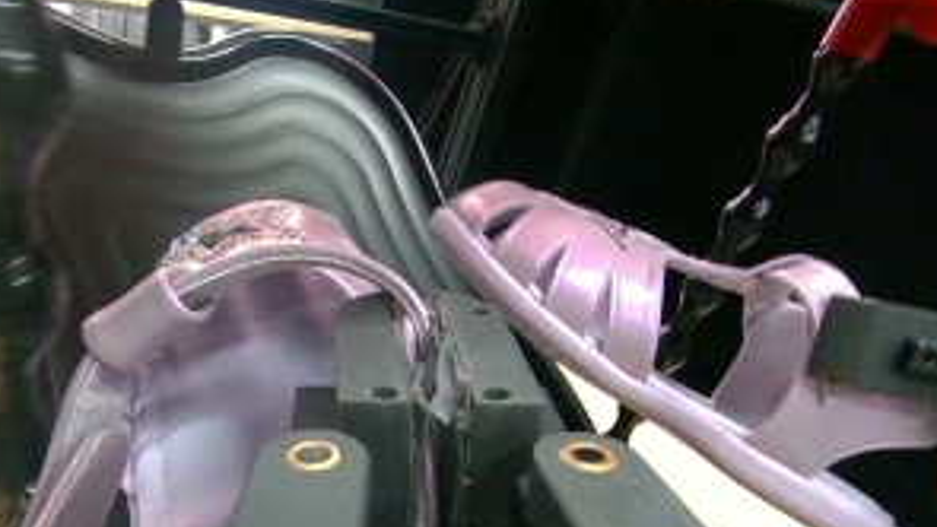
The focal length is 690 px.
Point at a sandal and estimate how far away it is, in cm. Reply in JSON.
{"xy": [566, 268], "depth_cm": 20.6}
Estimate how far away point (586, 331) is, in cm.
20.9
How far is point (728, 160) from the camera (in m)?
1.164
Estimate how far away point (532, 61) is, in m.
1.416
